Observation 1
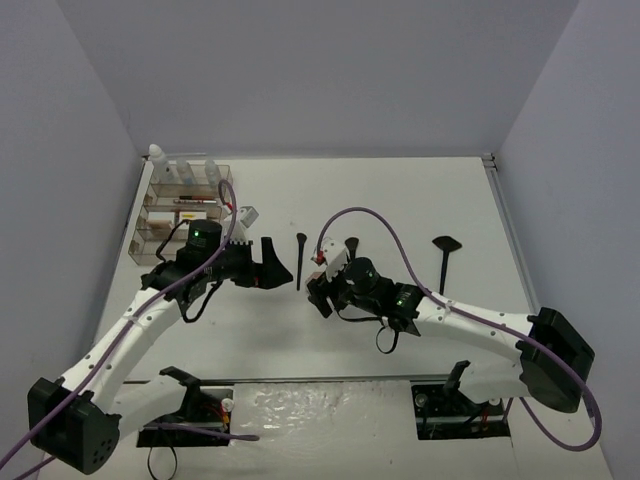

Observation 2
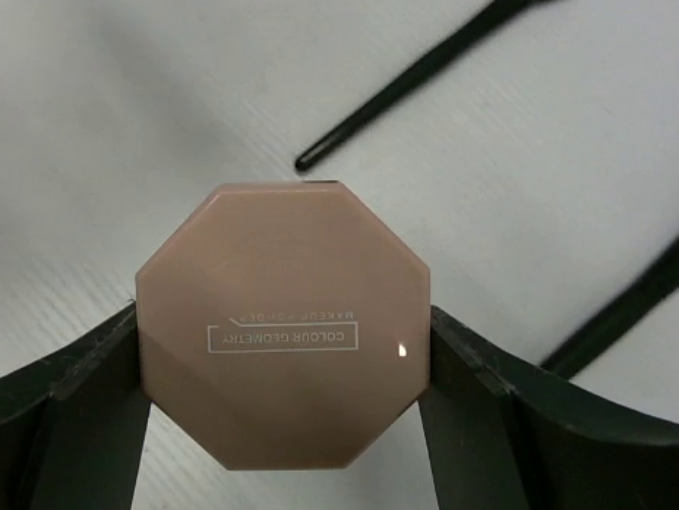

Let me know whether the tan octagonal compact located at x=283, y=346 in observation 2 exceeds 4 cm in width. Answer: Yes
